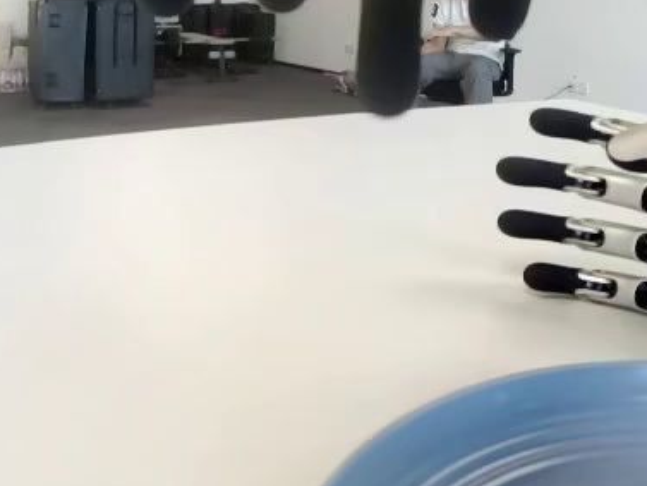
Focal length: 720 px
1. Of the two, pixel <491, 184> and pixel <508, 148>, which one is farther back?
Pixel <508, 148>.
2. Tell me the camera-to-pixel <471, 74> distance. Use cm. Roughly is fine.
324 centimeters.
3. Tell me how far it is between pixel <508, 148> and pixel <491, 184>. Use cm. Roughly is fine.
12 centimeters.
